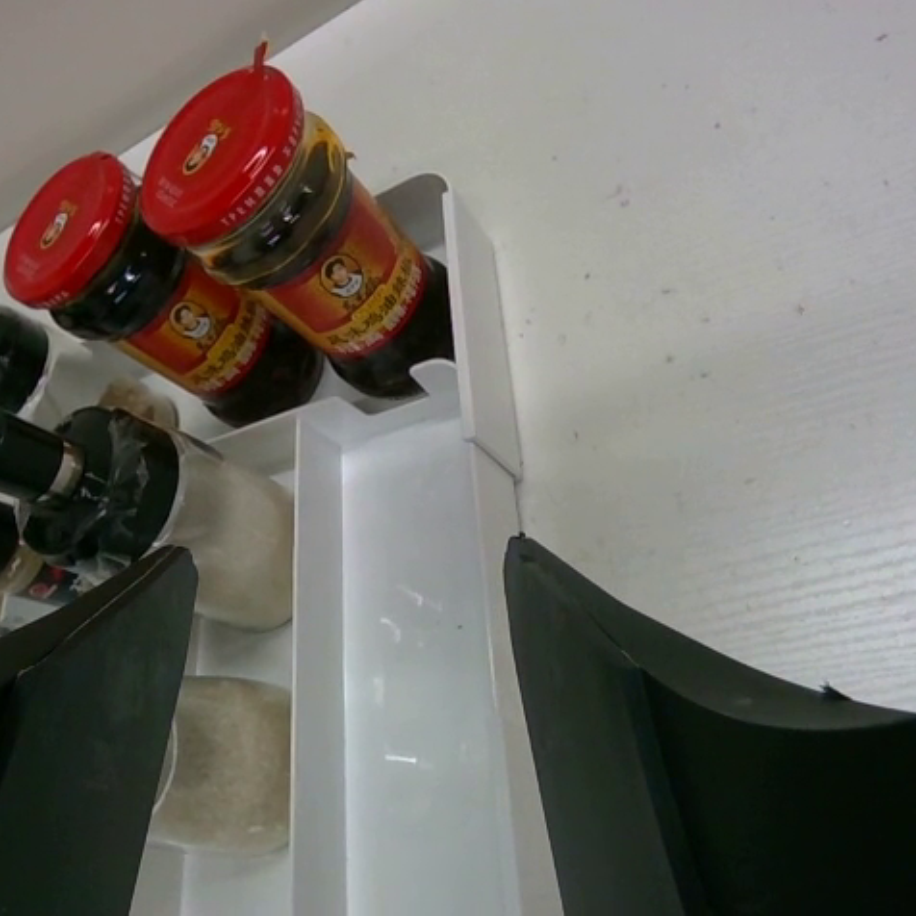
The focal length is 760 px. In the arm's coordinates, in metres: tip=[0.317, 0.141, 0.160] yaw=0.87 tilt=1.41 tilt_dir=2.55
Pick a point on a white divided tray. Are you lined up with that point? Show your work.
White divided tray: at (414, 780)
Going straight down, the gripper lands at: (588, 685)
Offset right in the image: about -0.066 m
Offset up in the image: about -0.026 m
Image right, in the arm's axes = (cos(yaw), sin(yaw)) = (cos(0.87), sin(0.87)) = (0.645, 0.764)
Image up, in the arm's axes = (-sin(yaw), cos(yaw)) = (-0.764, 0.645)
Move = offset right * image right + offset up * image up = -0.066 * (0.645, 0.764) + (-0.026) * (-0.764, 0.645) = (-0.023, -0.067) m
Goal = tip + move = (0.317, 0.141) + (-0.023, -0.067) = (0.294, 0.074) m
Distance to move = sqrt((-0.023)^2 + (-0.067)^2) = 0.071 m
Lined up (within 0.02 m)? 0.071 >= 0.02, so no
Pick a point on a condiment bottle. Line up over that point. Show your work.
Condiment bottle: at (251, 185)
Going straight down, the gripper lands at: (588, 685)
Offset right in the image: about -0.037 m
Offset up in the image: about 0.129 m
Image right, in the arm's axes = (cos(yaw), sin(yaw)) = (cos(0.87), sin(0.87)) = (0.645, 0.764)
Image up, in the arm's axes = (-sin(yaw), cos(yaw)) = (-0.764, 0.645)
Move = offset right * image right + offset up * image up = -0.037 * (0.645, 0.764) + 0.129 * (-0.764, 0.645) = (-0.122, 0.055) m
Goal = tip + move = (0.317, 0.141) + (-0.122, 0.055) = (0.195, 0.196) m
Distance to move = sqrt((-0.122)^2 + 0.055^2) = 0.134 m
Lined up before the move (within 0.02 m)? 0.134 >= 0.02, so no
